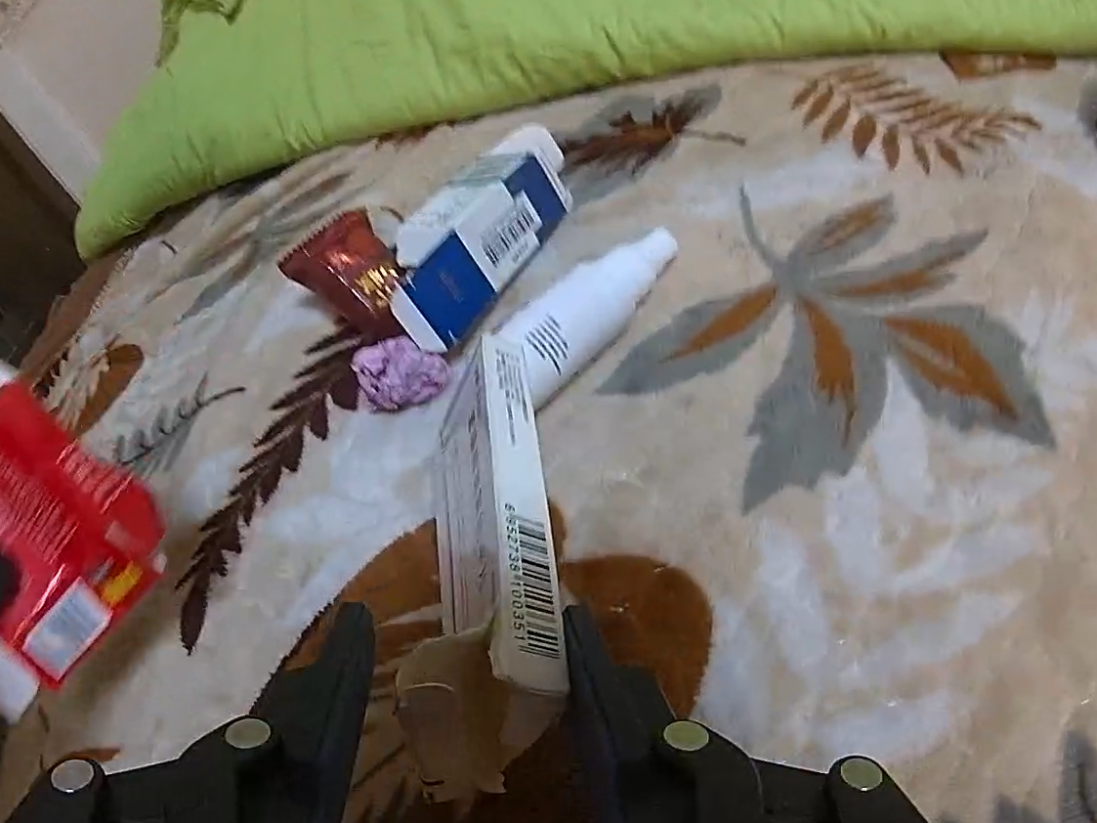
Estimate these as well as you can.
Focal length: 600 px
Q: To bring the white tube to the brown sachet, should the robot move it toward the left or the right side of the image?
A: left
Q: To end up at the crumpled purple wad, does the long white box at pixel column 502, row 513 have to move farther from the camera or closer to it?
A: farther
Q: Does the blue-and-white box at pixel column 473, row 259 lie closer to the camera than the long white box at pixel column 502, row 513, or farther from it?
A: farther
Q: In image coordinates, must the brown sachet move up or down to reach the long white box at pixel column 502, row 513?
A: down
Q: To drag the blue-and-white box at pixel column 473, row 259 across to the long white box at pixel column 502, row 513, does it go up or down in the image?
A: down
